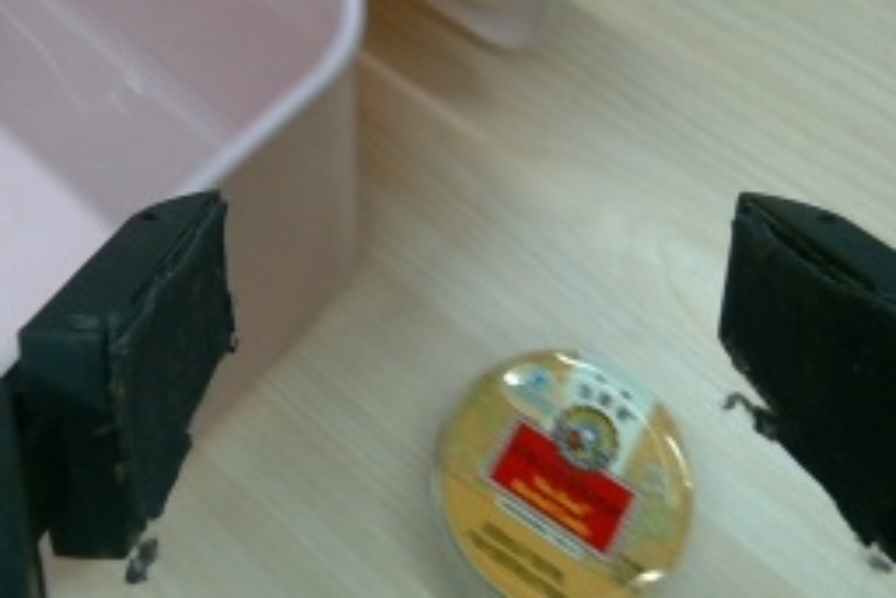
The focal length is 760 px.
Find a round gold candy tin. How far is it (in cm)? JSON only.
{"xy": [561, 470], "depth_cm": 20.7}
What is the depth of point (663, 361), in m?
0.245
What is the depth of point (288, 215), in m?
0.167
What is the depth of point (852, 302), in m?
0.074
